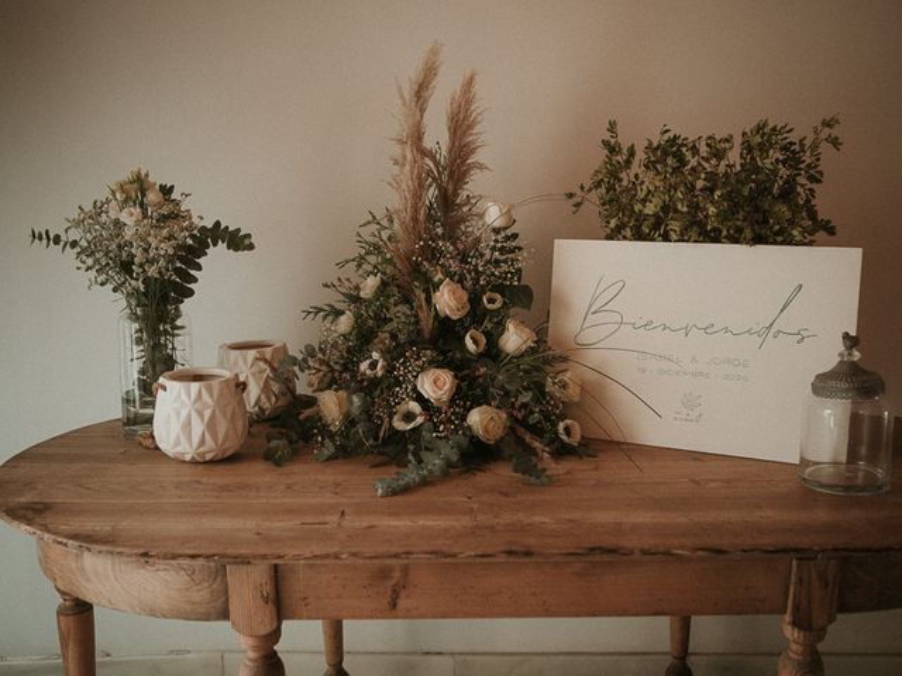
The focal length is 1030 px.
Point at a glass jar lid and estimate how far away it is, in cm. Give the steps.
Pixel: (849, 376)
Endpoints: (812, 382), (877, 373)
Size in pixels = √((877 - 812)² + (382 - 373)²) = 66 px
Physical size ≈ 8.6 cm
Depth = focal length · physical size / size in pixels = 1030 · 8.6 / 66 = 134.2 cm
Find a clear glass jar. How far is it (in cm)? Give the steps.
Pixel: (846, 430)
Endpoints: (846, 492), (847, 334)
Size in pixels = √((847 - 846)² + (492 - 334)²) = 158 px
Physical size ≈ 22.1 cm
Depth = focal length · physical size / size in pixels = 1030 · 22.1 / 158 = 144.1 cm
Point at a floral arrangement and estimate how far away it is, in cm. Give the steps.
Pixel: (431, 326)
Endpoints: (423, 482), (436, 47)
Size in pixels = √((436 - 423)² + (482 - 47)²) = 435 px
Physical size ≈ 64.4 cm
Depth = focal length · physical size / size in pixels = 1030 · 64.4 / 435 = 152.5 cm
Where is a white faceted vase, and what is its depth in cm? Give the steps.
Pixel: (199, 414)
Endpoints: (162, 375), (234, 451)
Size in pixels = √((234 - 162)² + (451 - 375)²) = 105 px
Physical size ≈ 14.7 cm
Depth = focal length · physical size / size in pixels = 1030 · 14.7 / 105 = 144.2 cm
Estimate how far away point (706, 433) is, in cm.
150.7
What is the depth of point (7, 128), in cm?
178.5
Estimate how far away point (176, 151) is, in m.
1.79
